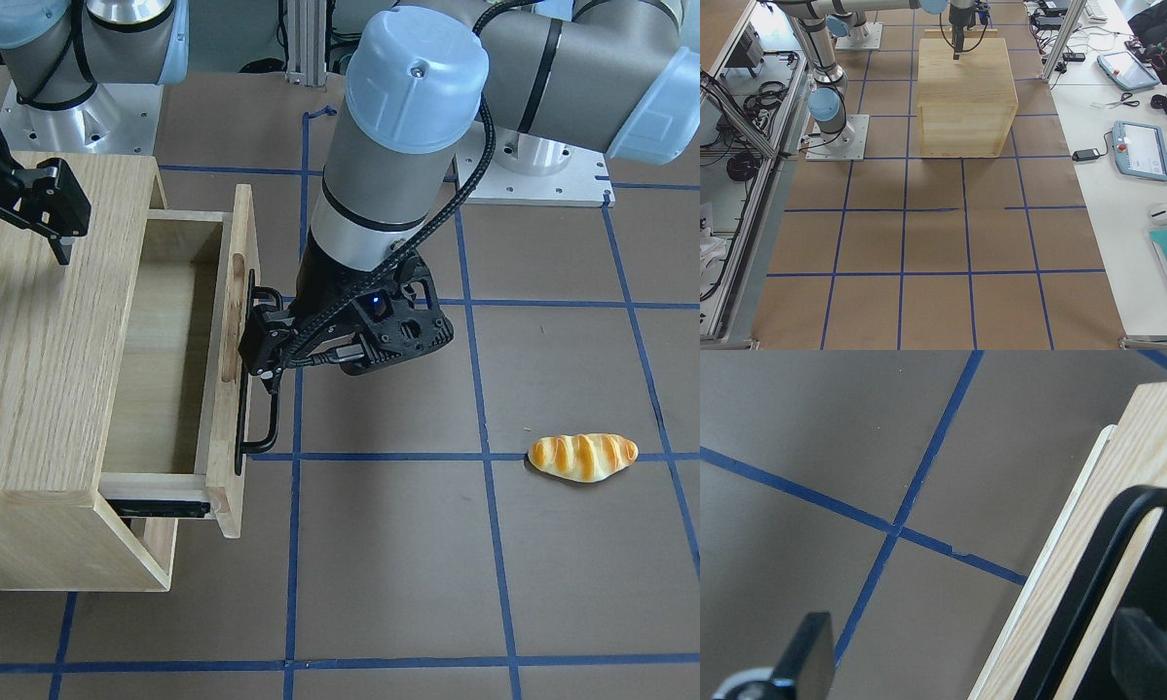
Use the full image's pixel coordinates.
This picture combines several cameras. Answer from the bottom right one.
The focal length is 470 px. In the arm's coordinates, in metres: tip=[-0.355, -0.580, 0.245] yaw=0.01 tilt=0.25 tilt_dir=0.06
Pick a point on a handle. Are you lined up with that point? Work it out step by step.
Handle: at (1090, 602)
Spot straight below the gripper: (887, 503)
Offset right in the image ~ 0.050 m
Offset up in the image ~ -0.001 m
Image right, in the arm's axes = (cos(yaw), sin(yaw)) = (cos(0.01), sin(0.01)) = (1.000, 0.010)
Image up, in the arm's axes = (-sin(yaw), cos(yaw)) = (-0.010, 1.000)
Move = offset right * image right + offset up * image up = 0.050 * (1.000, 0.010) + (-0.001) * (-0.010, 1.000) = (0.050, -0.001) m
Target = tip + move = (-0.355, -0.580) + (0.050, -0.001) = (-0.305, -0.581) m
Length of the move = sqrt(0.050**2 + (-0.001)**2) = 0.050 m
Lined up (within 0.02 m)? 0.050 >= 0.02, so no
